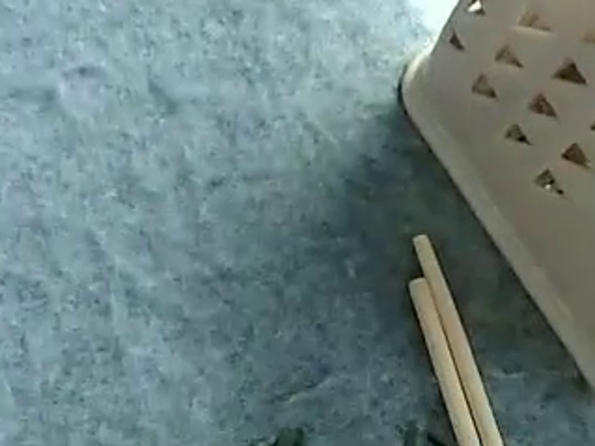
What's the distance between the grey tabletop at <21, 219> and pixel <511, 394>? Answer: Approx. 14.2 centimetres.
